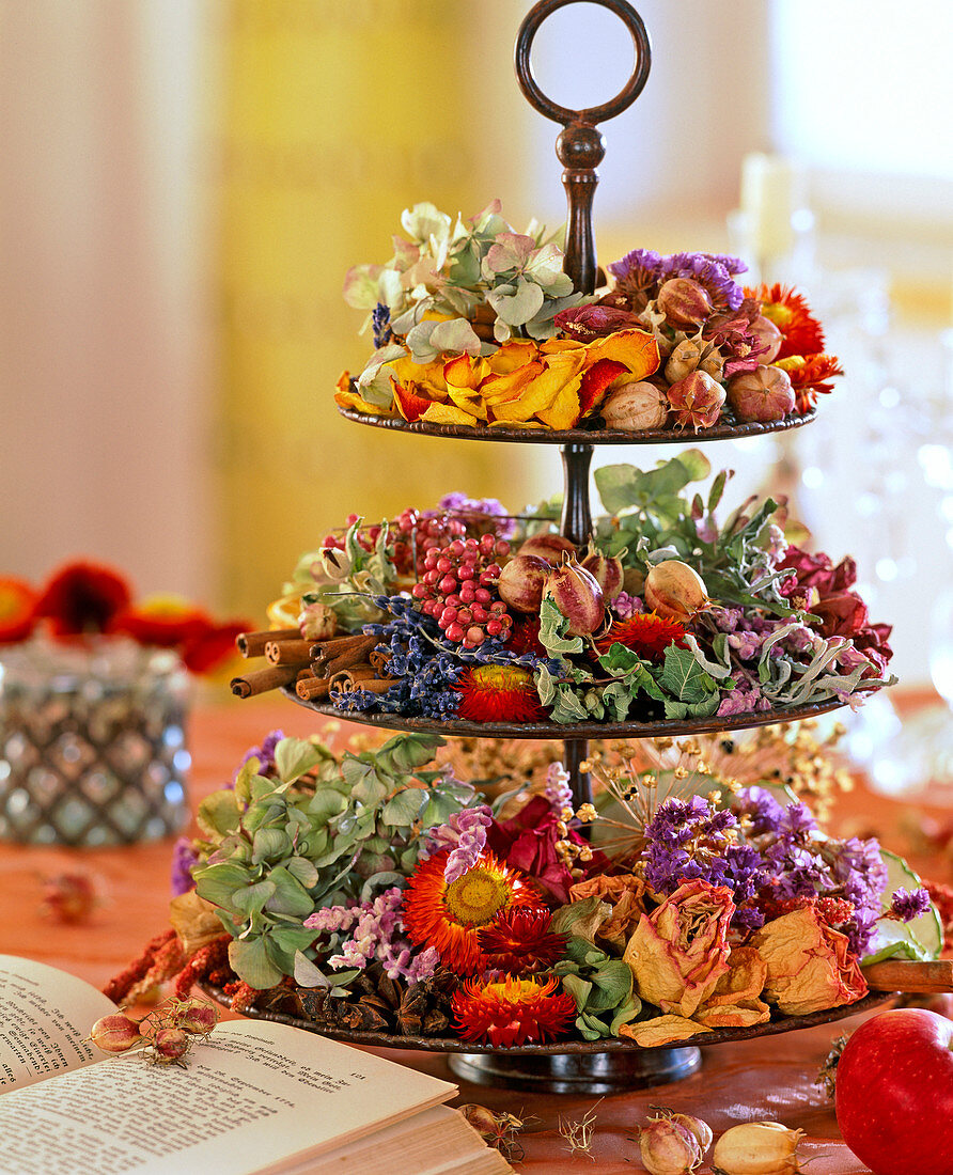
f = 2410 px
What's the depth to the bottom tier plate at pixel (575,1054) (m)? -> 0.986 metres.
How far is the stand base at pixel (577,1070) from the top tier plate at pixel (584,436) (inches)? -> 10.7 inches.
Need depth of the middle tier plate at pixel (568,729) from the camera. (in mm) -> 961 millimetres.
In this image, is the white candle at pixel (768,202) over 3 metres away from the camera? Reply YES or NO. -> NO.
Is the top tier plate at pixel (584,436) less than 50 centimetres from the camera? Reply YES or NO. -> NO.
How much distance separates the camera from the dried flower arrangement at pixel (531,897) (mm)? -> 1002 millimetres.
